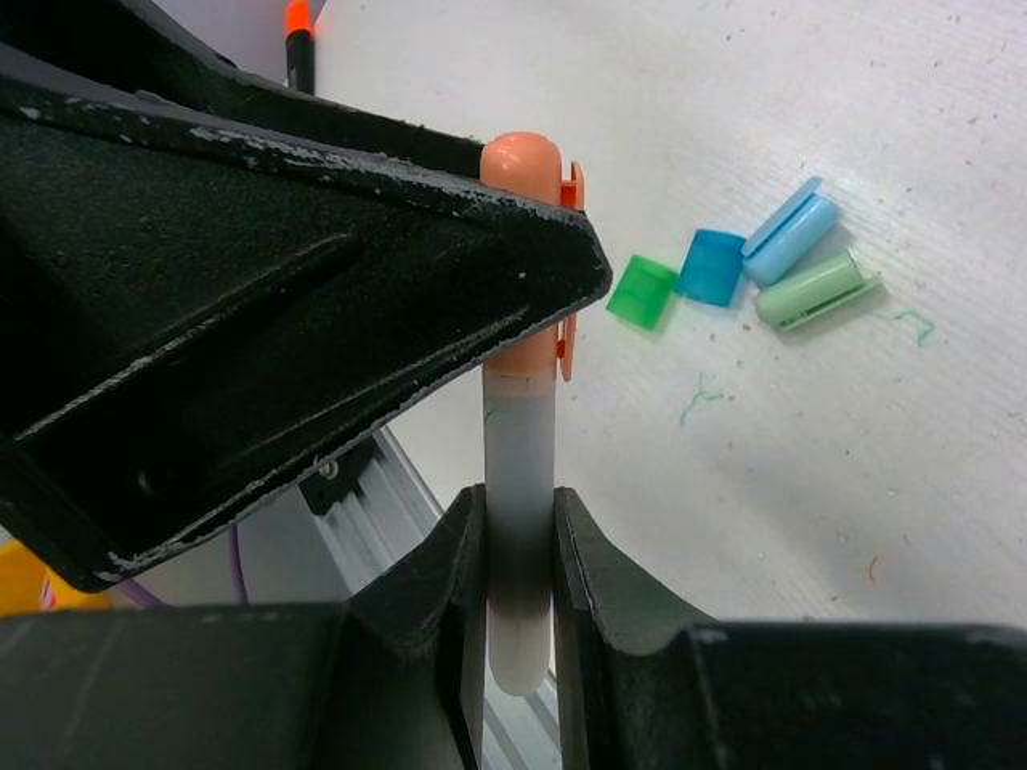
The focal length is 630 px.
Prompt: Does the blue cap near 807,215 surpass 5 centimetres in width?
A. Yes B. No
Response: B. No

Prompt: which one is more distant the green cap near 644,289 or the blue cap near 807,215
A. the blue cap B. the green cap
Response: B. the green cap

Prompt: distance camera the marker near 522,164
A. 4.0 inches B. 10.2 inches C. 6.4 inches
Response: A. 4.0 inches

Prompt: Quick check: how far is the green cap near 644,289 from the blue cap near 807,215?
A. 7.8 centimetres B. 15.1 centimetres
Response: A. 7.8 centimetres

